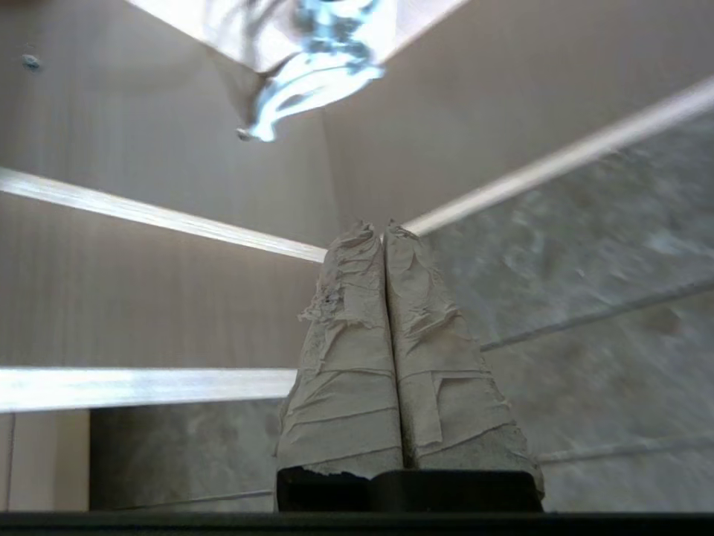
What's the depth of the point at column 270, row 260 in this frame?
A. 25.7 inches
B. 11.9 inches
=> B.
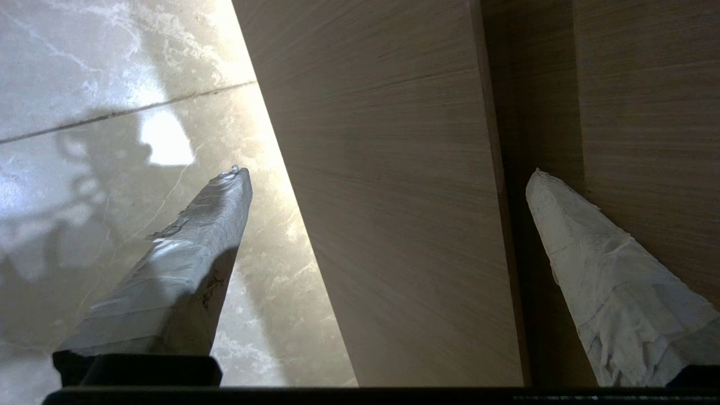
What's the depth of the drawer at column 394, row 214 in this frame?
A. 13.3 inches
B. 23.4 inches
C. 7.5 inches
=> C.
